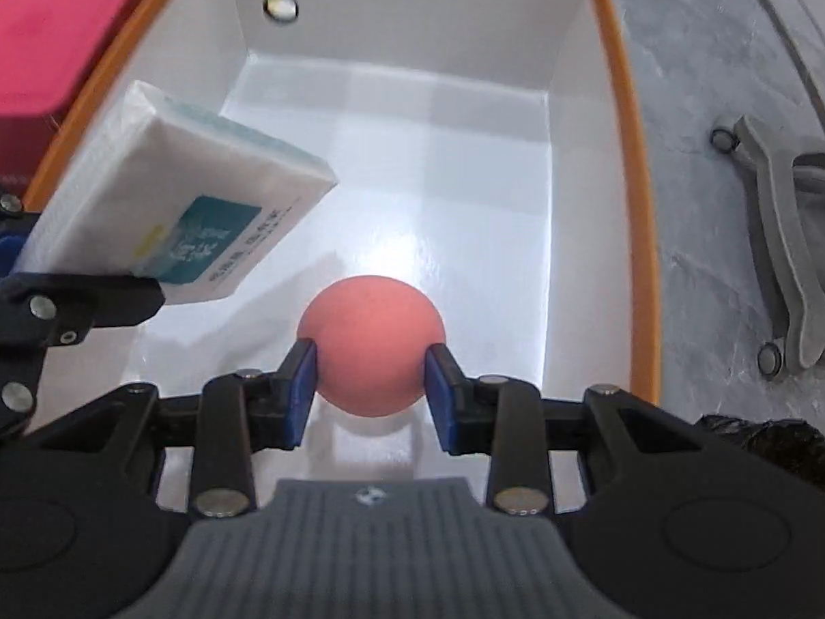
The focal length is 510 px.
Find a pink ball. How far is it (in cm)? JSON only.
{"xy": [371, 327], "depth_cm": 15.7}
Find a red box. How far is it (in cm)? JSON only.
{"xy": [7, 89], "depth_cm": 17.8}
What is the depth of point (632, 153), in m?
0.161
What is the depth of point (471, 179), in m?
0.283
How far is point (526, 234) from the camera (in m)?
0.266
